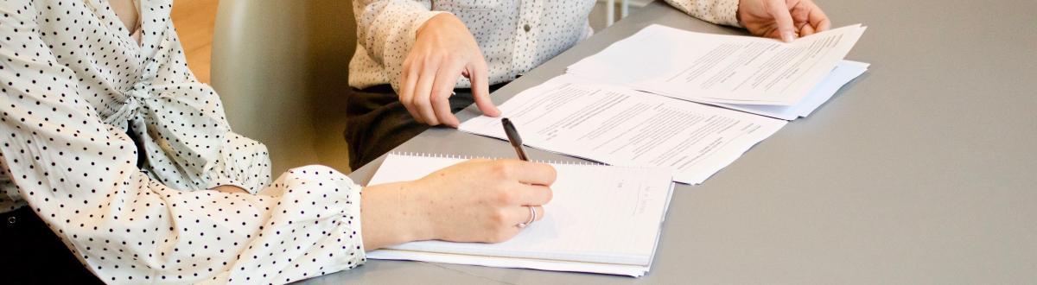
Input: Distance from camera: which is greater, the spiral notebook or the printed document near x=629, y=128?
Output: The printed document.
Input: Give me the direct distance from the printed document near x=629, y=128 to the spiral notebook near x=569, y=226. Give it in m.
Output: Approximately 0.22 m.
Input: Looking at this picture, how long is the printed document near x=629, y=128 in m?
Output: Approximately 0.28 m.
